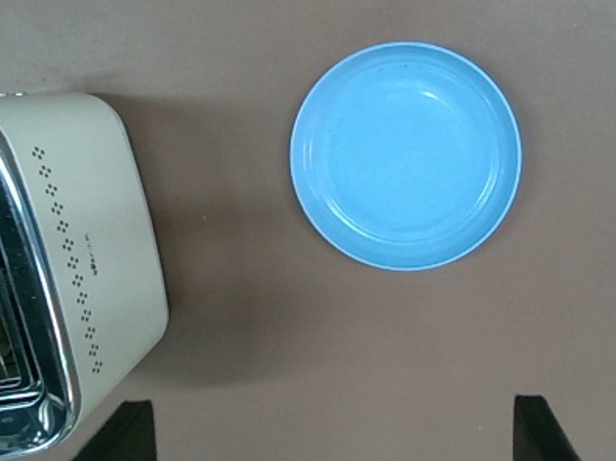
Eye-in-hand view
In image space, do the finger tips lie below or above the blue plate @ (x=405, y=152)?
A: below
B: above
A: below
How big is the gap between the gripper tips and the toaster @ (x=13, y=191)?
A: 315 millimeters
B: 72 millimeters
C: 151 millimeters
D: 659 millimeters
A: 315 millimeters
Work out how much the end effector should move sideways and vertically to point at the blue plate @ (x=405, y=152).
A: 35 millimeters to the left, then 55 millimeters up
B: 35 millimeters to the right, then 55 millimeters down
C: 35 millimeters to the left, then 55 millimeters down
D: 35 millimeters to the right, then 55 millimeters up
D: 35 millimeters to the right, then 55 millimeters up
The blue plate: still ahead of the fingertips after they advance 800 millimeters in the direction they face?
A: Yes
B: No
B: No
